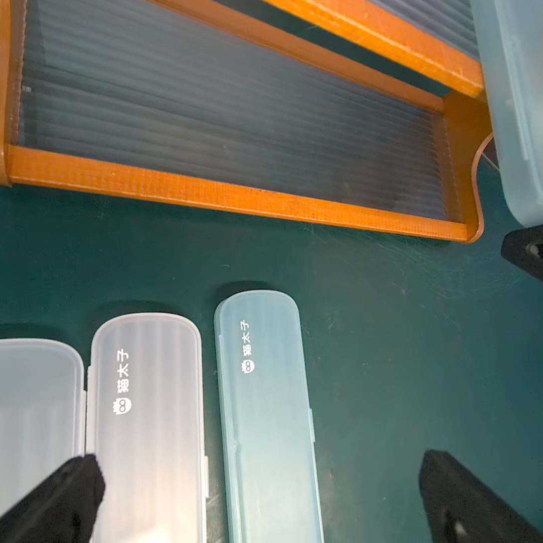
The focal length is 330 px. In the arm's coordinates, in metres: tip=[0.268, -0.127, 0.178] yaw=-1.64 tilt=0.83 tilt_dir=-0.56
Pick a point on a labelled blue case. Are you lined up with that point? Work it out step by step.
Labelled blue case: pixel (262, 372)
Going straight down, the gripper lands at: (158, 401)
Offset right in the image ≈ 0.078 m
Offset up in the image ≈ 0.015 m
Image right, in the arm's axes = (cos(yaw), sin(yaw)) = (cos(-1.64), sin(-1.64)) = (-0.069, -0.998)
Image up, in the arm's axes = (-sin(yaw), cos(yaw)) = (0.998, -0.069)
Move = offset right × image right + offset up × image up = 0.078 × (-0.069, -0.998) + 0.015 × (0.998, -0.069) = (0.010, -0.079) m
Target = tip + move = (0.268, -0.127) + (0.010, -0.079) = (0.278, -0.206) m
Distance to move = √(0.010² + (-0.079)²) = 0.080 m
Lined up (within 0.02 m)? 0.080 ≥ 0.02, so no
